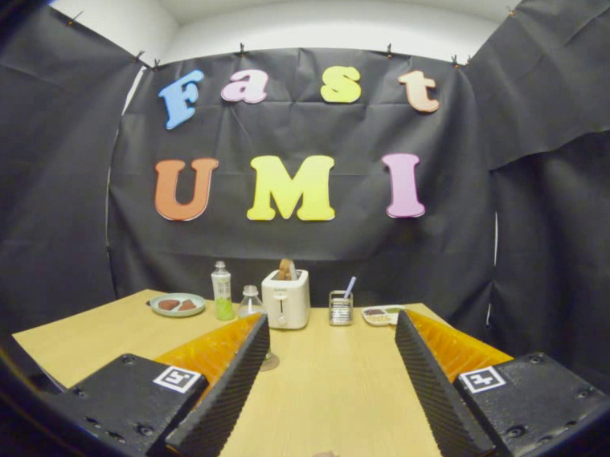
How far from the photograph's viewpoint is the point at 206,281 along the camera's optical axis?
40.00 inches

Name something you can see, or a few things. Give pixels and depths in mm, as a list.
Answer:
- bottle [222, 291]: 776 mm
- small holder [341, 307]: 775 mm
- wooden table [329, 400]: 371 mm

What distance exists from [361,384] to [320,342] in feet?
0.74

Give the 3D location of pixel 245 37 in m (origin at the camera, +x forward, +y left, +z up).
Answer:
(1.095, 0.413, 1.286)

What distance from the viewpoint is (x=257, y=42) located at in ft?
3.57

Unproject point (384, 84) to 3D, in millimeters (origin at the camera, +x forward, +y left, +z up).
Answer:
(1033, -368, 804)

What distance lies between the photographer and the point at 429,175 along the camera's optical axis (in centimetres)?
96.6

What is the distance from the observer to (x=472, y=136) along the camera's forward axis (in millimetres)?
933

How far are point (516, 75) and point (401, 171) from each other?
28.88 inches

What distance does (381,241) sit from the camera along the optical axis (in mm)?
987

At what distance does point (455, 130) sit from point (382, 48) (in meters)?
0.69

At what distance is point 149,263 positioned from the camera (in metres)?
1.02

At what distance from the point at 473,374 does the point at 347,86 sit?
1.30m

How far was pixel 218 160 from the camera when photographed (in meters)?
1.05

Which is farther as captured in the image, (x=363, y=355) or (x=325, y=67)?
(x=325, y=67)

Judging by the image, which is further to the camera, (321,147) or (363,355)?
(321,147)

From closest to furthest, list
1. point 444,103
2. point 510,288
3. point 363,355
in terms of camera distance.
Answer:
1. point 363,355
2. point 510,288
3. point 444,103

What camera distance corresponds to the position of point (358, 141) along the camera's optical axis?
3.409 feet
